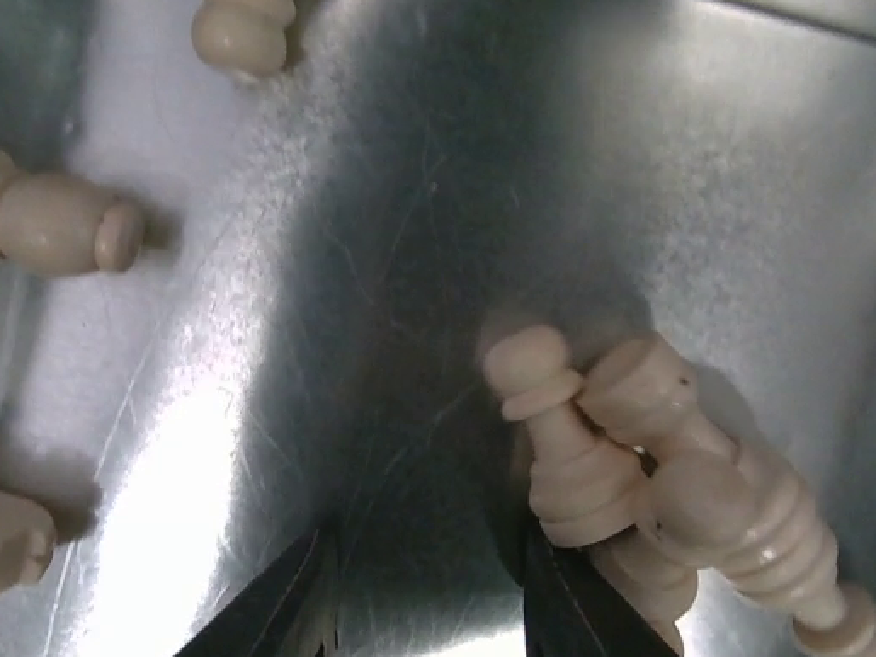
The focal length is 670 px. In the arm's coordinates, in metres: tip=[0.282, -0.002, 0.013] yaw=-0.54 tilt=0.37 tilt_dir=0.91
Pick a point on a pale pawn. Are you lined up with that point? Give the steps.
Pale pawn: at (584, 479)
Where the gripper would land: (432, 565)
Offset right in the picture ~ 0.018 m
Offset up in the picture ~ 0.017 m
Picture right, in the arm's axes = (cos(yaw), sin(yaw)) = (cos(-0.54), sin(-0.54)) = (0.858, -0.514)
Picture up, in the arm's axes = (-sin(yaw), cos(yaw)) = (0.514, 0.858)
Move = offset right * picture right + offset up * picture up = 0.018 * (0.858, -0.514) + 0.017 * (0.514, 0.858) = (0.024, 0.005) m
Goal = tip + move = (0.282, -0.002) + (0.024, 0.005) = (0.306, 0.003) m
Length of the move = sqrt(0.024**2 + 0.005**2) = 0.025 m
Lined up (within 0.02 m)? 0.025 >= 0.02, so no
